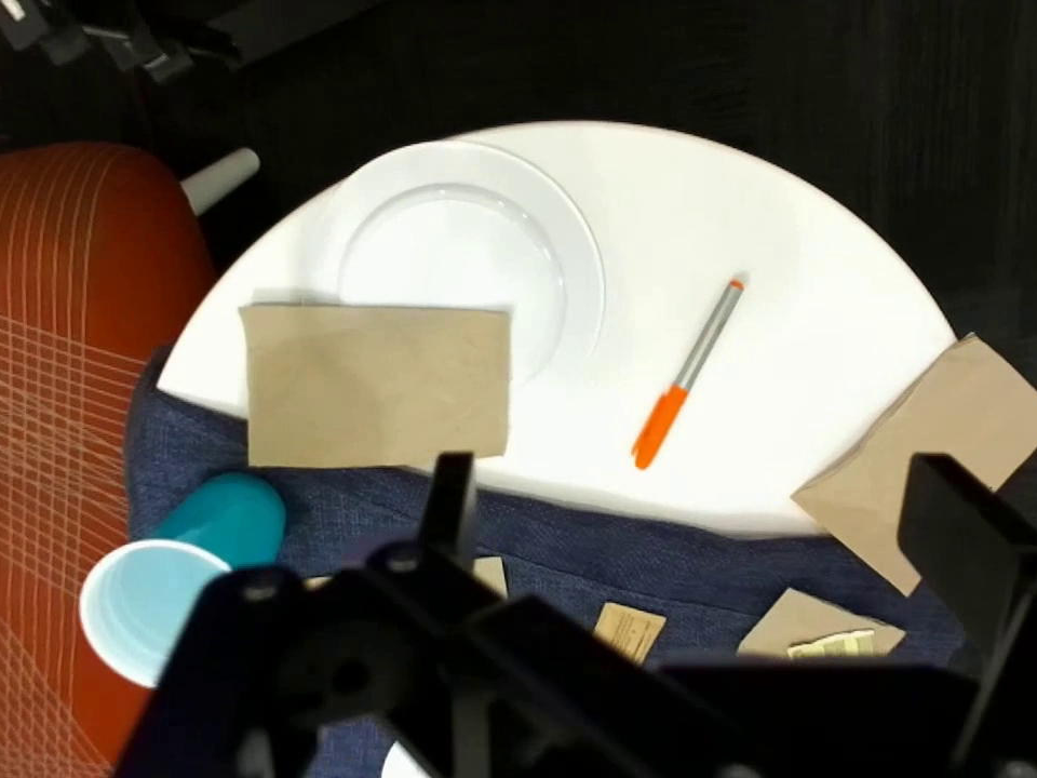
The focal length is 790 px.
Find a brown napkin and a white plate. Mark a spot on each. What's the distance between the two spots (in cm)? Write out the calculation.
Brown napkin: pixel (375, 379), depth ≈ 49.7 cm
White plate: pixel (457, 233), depth ≈ 47.2 cm
Gap in the image plane ≈ 10.2 cm
Depth gap = 49.7 - 47.2 = 2.5 cm
Straight-line distance = √(gap in the image plane² + depth gap²) = √(10.2² + 2.5²) = 10.5 cm
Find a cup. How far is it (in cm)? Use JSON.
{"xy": [216, 536], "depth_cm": 45.0}
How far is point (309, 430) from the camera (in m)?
0.505
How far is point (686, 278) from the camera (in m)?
0.487
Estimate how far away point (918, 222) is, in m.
1.190
